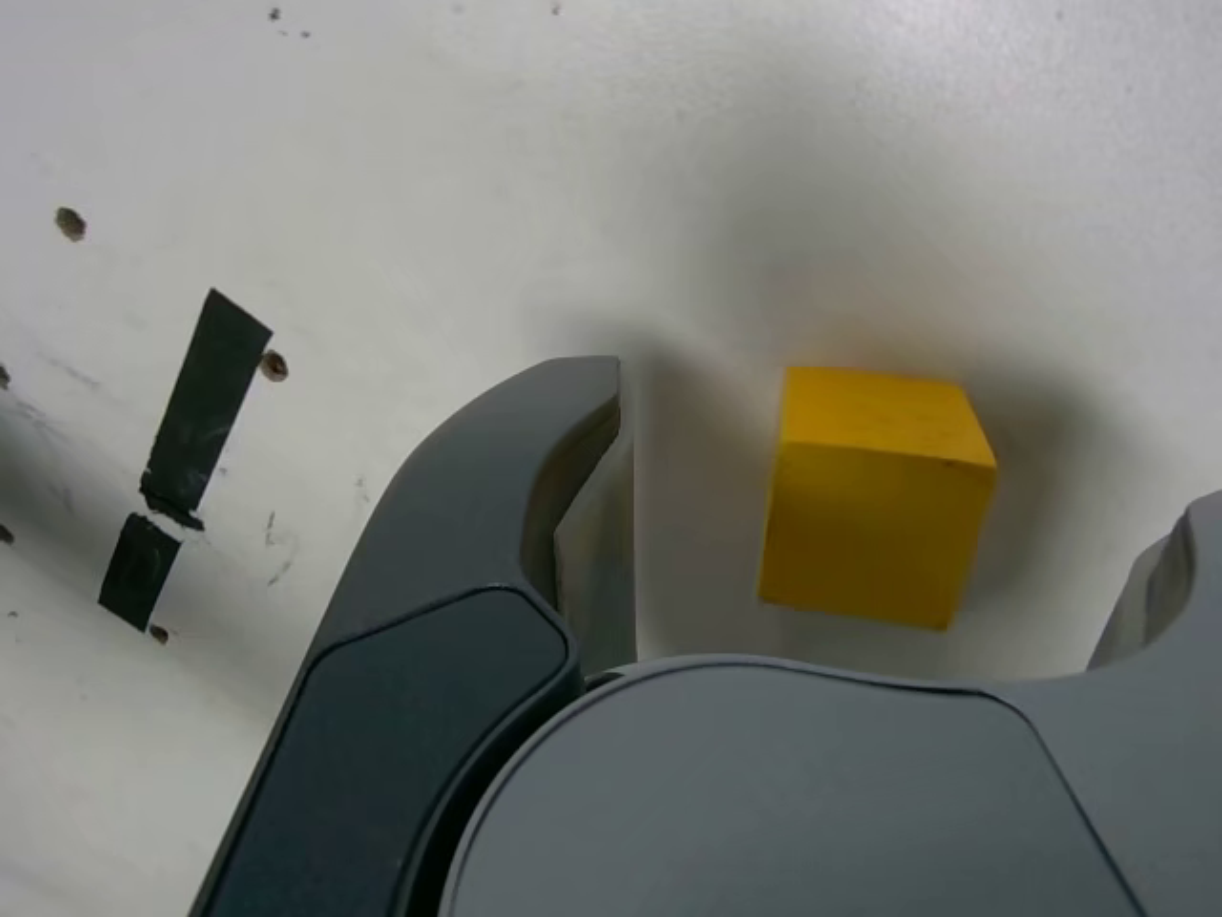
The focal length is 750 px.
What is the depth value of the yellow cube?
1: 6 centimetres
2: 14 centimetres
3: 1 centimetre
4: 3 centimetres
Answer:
2
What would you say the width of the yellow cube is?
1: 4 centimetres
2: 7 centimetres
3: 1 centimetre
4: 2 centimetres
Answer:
1
